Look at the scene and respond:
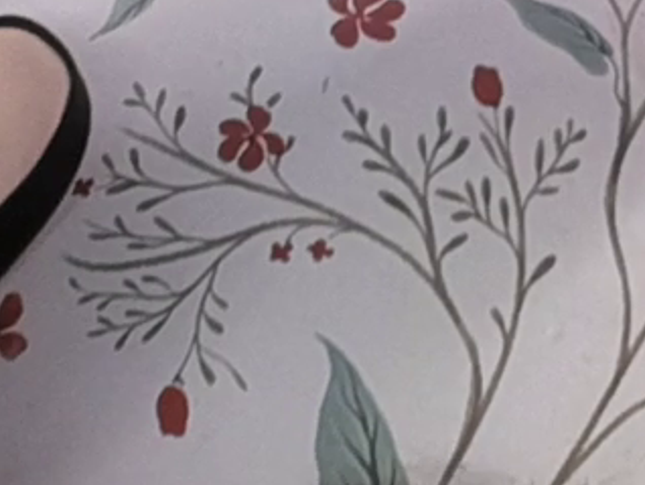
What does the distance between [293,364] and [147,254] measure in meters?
0.032

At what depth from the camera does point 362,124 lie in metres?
0.126

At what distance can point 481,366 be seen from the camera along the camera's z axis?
11.0 centimetres

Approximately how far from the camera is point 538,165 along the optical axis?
123 mm

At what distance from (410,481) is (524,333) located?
1.23 inches

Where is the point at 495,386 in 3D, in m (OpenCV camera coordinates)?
(0.028, 0.024, 0.109)

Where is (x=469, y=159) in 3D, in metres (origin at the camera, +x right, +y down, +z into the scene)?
(0.027, -0.015, 0.124)

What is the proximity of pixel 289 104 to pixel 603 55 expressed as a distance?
2.60 inches

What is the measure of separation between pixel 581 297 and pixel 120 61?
9.9 cm

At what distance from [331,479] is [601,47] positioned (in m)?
0.101

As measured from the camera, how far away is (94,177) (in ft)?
0.404

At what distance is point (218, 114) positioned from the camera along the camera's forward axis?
0.417ft

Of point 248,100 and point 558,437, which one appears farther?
point 248,100

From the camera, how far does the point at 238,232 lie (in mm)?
119

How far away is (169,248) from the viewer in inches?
4.66

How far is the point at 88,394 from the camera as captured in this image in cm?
11.0

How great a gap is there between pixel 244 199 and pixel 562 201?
5.7cm

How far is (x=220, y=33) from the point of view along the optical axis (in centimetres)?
13.4

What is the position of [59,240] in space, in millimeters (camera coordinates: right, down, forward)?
(-47, 0, 119)

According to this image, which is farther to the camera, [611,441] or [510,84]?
[510,84]
